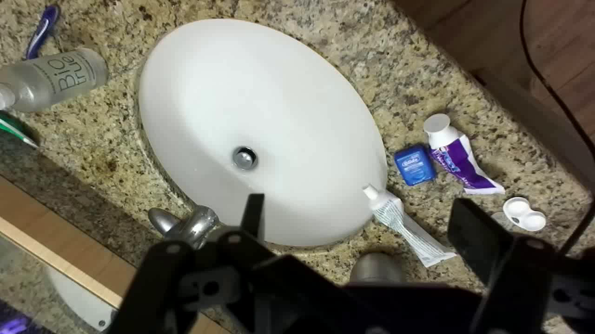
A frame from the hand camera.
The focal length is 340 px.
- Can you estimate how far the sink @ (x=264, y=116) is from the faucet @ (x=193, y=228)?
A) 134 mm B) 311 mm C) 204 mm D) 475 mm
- C
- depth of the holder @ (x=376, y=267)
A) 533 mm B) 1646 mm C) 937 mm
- A
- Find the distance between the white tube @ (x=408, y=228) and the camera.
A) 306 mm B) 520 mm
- B
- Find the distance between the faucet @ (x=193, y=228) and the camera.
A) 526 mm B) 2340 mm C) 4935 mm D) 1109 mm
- A
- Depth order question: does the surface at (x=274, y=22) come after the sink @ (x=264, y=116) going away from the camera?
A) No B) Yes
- A
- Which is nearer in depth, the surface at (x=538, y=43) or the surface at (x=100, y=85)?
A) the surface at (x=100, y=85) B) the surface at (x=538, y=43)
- A
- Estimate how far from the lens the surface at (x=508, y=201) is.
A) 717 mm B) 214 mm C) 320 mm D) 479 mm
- D
